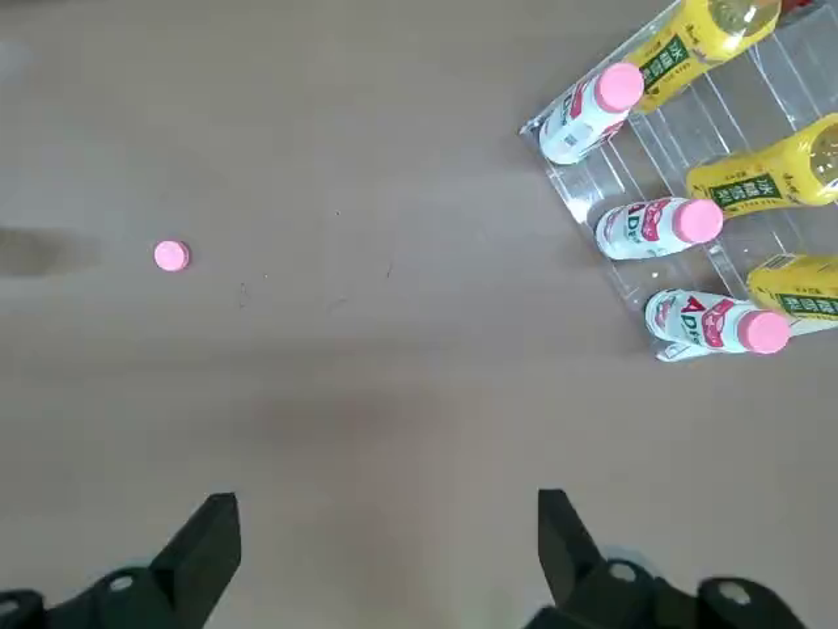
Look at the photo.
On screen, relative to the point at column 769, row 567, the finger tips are higher.
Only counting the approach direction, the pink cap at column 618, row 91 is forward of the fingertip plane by 31.9 centimetres.
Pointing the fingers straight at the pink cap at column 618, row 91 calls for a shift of 18.3 centimetres right and 21.9 centimetres up.
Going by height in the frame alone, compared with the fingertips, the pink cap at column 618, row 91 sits higher.
